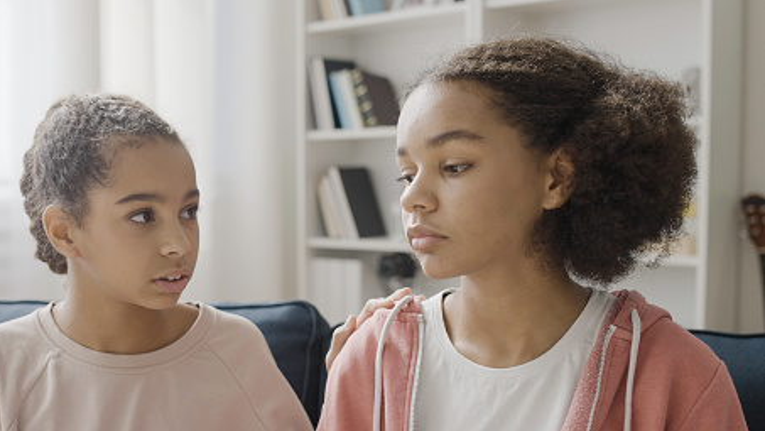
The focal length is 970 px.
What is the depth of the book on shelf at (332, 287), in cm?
351.2
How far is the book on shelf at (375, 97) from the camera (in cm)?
342.8
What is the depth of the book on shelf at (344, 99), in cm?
344.5
